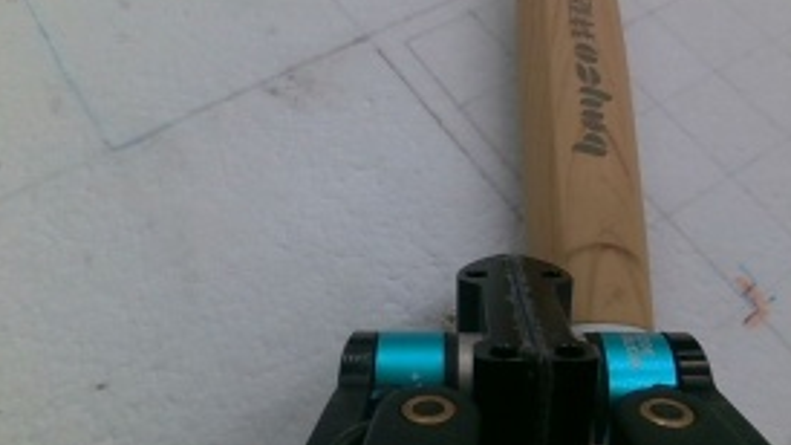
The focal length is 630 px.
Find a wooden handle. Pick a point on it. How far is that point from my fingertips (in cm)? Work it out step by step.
Where the fingertips would meet: pixel (501, 321), depth ≈ 11.4 cm
Wooden handle: pixel (575, 111), depth ≈ 11.7 cm
Ahead = object depth − fingertip depth = 11.7 − 11.4 = 0.3 cm
Right of the fingertips ≈ 1.4 cm
Down from the fingertips ≈ -3.9 cm
Straight-line distance = √(ahead² + right² + down²) = √(0.3² + 1.4² + (-3.9)²) = 4.2 cm
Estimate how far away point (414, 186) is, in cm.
13.5
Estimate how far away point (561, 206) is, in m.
0.11
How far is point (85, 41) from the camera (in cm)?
15.1
